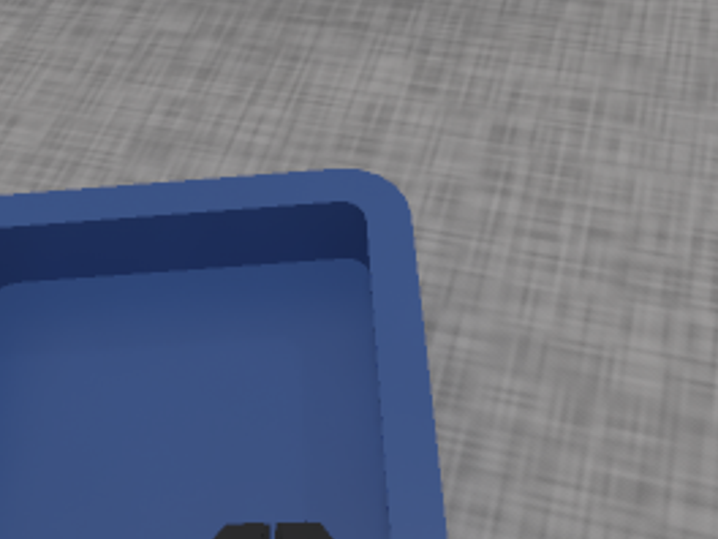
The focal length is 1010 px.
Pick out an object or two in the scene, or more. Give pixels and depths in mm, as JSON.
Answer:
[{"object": "tray", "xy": [93, 485], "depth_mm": 143}]

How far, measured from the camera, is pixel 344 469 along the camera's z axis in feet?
0.470

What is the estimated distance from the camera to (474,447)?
0.148m

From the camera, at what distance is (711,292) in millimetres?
162

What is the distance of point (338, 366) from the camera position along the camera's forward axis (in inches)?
6.04

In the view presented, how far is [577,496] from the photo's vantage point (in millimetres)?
143

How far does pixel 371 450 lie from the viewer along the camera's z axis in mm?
145
